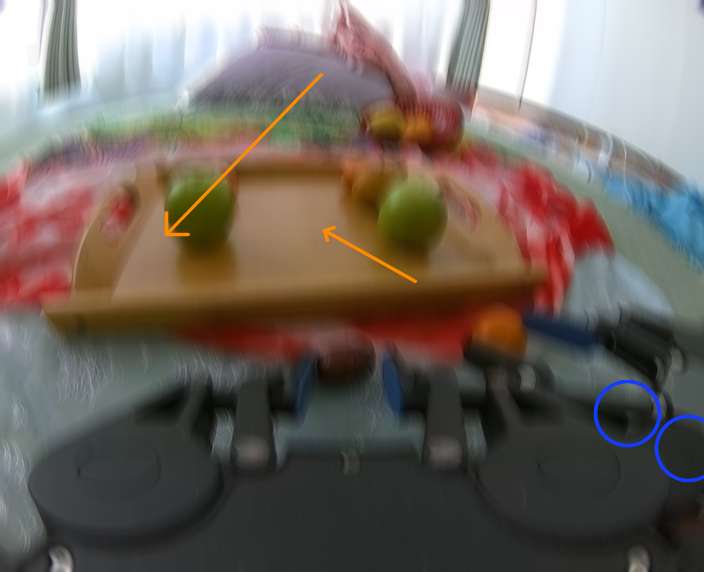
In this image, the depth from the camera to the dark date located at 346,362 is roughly 15.7 cm.
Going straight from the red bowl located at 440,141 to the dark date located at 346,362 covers 51.4 cm.
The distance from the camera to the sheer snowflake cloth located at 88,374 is 13.3 cm.
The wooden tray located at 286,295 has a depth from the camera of 17.8 cm.
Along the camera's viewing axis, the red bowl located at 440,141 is 54.8 cm out.
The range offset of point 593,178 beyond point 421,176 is 34.6 cm.
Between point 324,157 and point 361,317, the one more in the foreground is point 361,317.
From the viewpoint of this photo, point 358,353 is 16.1 cm away.
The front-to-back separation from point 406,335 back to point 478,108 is 133.1 cm.
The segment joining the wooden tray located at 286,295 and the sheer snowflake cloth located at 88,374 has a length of 12.7 cm.
